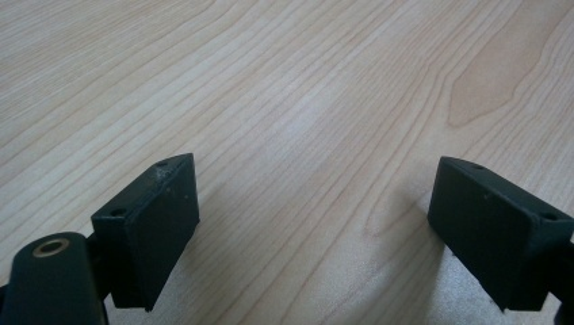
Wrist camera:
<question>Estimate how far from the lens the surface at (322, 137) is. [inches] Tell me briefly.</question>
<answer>4.5 inches or so.</answer>
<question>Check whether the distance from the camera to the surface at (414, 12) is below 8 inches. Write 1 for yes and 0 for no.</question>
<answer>1</answer>
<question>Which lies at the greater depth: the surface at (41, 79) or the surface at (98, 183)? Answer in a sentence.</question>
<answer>It's the surface at (41, 79).</answer>
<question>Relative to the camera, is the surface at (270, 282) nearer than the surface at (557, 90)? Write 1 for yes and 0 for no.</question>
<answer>1</answer>
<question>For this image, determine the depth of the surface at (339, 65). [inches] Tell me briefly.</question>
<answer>Looks like 5.2 inches.</answer>
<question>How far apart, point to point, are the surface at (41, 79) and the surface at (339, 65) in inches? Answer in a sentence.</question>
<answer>They're about 5.1 inches apart.</answer>
